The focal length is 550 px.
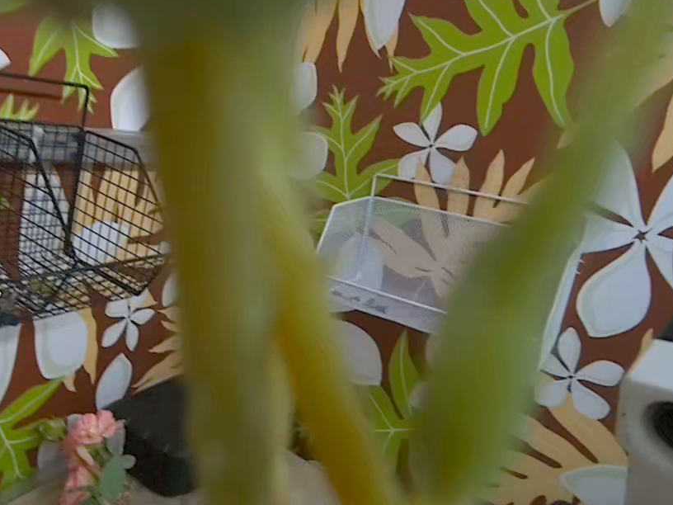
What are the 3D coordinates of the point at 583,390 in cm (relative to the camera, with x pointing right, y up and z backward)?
(28.2, -15.5, -71.7)

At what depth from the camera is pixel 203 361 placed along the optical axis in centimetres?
7.3

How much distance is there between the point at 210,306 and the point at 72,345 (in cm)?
65.8

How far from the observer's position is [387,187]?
789mm

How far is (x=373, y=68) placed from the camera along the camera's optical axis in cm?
78.1

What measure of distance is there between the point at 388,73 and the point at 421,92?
2.02 inches

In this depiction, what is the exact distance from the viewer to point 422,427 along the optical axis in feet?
0.31

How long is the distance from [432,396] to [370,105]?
0.72m

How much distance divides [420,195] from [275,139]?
708mm

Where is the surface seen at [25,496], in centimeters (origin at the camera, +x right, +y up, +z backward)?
(-35.6, -26.3, -57.3)

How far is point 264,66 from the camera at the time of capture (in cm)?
7.2

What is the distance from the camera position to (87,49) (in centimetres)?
52.9

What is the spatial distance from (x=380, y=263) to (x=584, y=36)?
1.107 feet

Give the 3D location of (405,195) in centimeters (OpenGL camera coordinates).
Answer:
(8.5, 7.0, -78.1)

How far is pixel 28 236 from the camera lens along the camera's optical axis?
1.736 feet

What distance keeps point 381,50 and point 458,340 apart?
72.7 cm

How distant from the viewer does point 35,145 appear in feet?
1.56

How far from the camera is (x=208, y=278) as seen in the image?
0.07m
